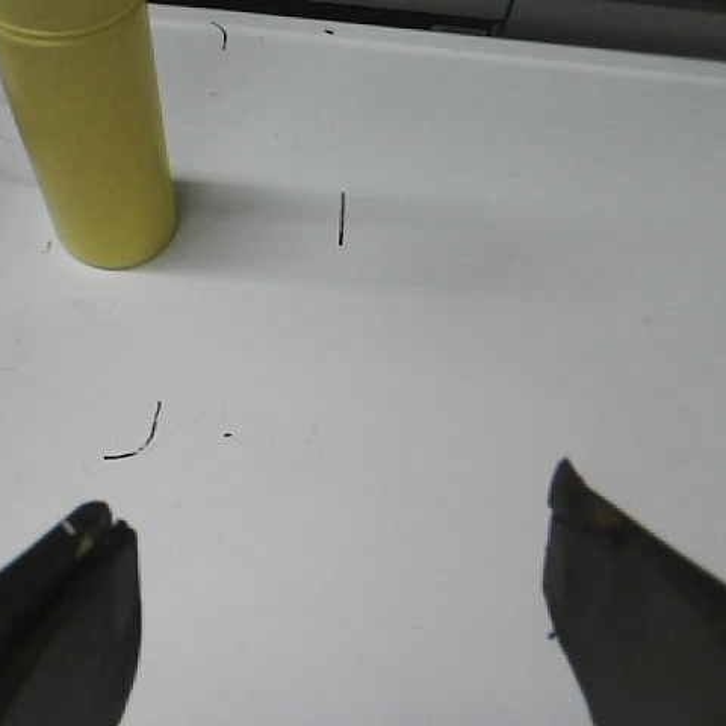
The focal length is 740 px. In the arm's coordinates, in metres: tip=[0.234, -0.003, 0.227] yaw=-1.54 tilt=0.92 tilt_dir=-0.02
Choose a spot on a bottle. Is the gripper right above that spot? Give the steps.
Bottle: at (73, 59)
Where the gripper would land: (309, 710)
Offset right in the picture: about -0.089 m
Offset up in the picture: about 0.200 m
Picture right, in the arm's axes = (cos(yaw), sin(yaw)) = (cos(-1.54), sin(-1.54)) = (0.031, -1.000)
Picture up, in the arm's axes = (-sin(yaw), cos(yaw)) = (1.000, 0.031)
Move = offset right * picture right + offset up * picture up = -0.089 * (0.031, -1.000) + 0.200 * (1.000, 0.031) = (0.197, 0.095) m
Target = tip + move = (0.234, -0.003) + (0.197, 0.095) = (0.431, 0.092) m
Length of the move = sqrt(0.197^2 + 0.095^2) = 0.219 m
Lined up (within 0.02 m)? 0.219 >= 0.02, so no
